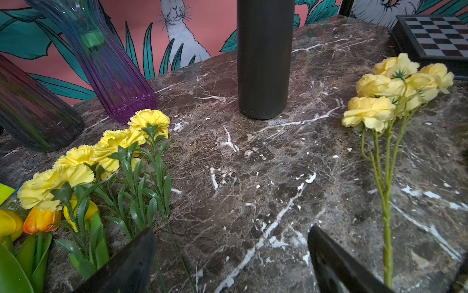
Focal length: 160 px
left-right and up-down from the tool axis to the black cylinder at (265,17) - right: 47 mm / up: 127 mm
shift to point the gripper at the thin stem at (176,246) - left: 67 mm / down: 115 mm
required lateral move for the yellow flower at (153,117) - left
remaining stroke from the fingertips to the yellow flower at (153,117) - 218 mm
